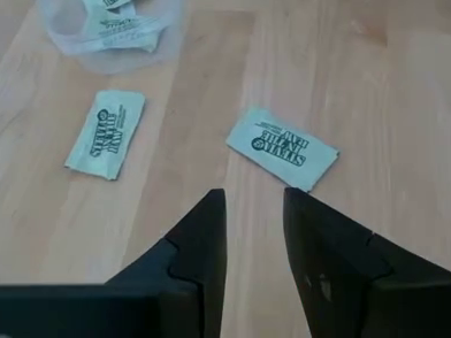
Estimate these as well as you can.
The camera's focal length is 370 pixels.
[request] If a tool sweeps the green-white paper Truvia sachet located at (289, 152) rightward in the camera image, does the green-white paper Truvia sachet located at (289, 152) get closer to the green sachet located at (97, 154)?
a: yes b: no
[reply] b
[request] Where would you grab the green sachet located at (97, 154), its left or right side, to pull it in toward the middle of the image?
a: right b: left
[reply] a
